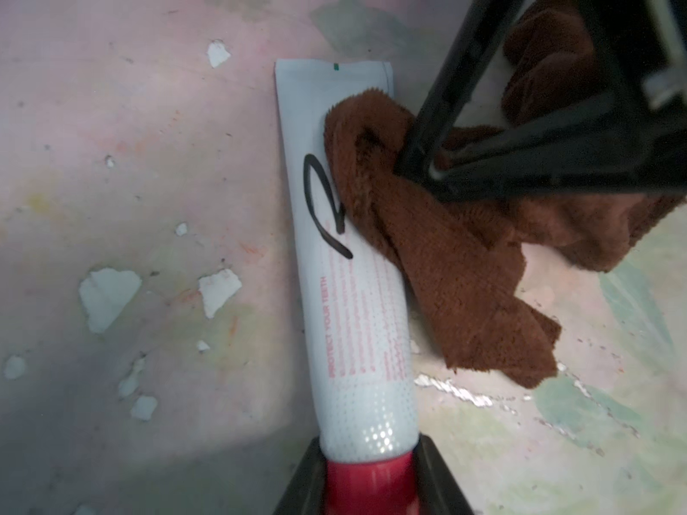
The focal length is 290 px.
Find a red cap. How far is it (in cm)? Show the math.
Location: (369, 486)
Opposite edges: (326, 483), (415, 483)
Size in pixels = 415 − 326 = 89 px
Actual size ≈ 2.4 cm
Depth = focal length × actual size ÷ size in pixels = 290 × 2.4 ÷ 89 = 7.8 cm
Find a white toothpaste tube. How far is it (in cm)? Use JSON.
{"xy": [359, 312], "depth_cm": 8.8}
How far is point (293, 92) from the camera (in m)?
0.11
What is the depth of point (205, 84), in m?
0.12
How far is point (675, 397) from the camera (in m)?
0.12
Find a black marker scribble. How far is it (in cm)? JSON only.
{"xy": [308, 191], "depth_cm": 9.9}
